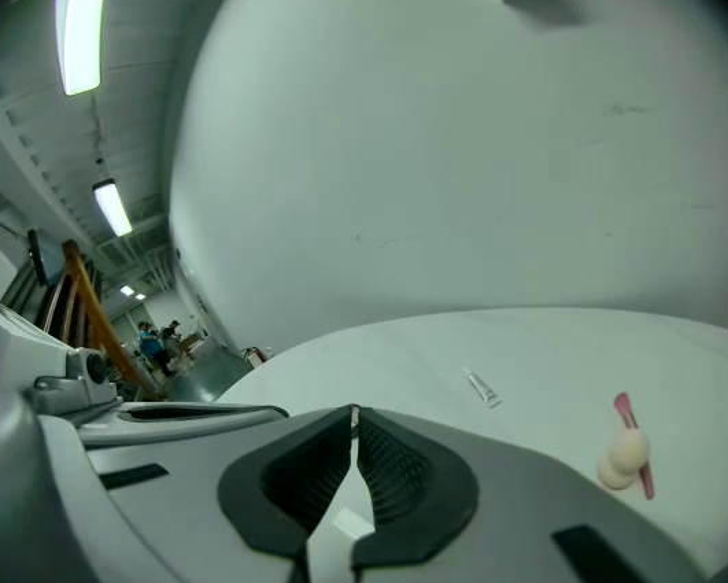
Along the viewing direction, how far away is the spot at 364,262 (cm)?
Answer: Approximately 55.3cm.
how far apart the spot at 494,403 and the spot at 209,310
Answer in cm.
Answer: They're about 350.9cm apart.
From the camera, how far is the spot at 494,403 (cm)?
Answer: Depth: 20.9cm.
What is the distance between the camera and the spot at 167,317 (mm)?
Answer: It's roughly 3628mm from the lens.
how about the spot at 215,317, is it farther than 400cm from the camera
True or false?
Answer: False.
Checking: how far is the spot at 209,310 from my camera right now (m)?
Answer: Around 2.676m.
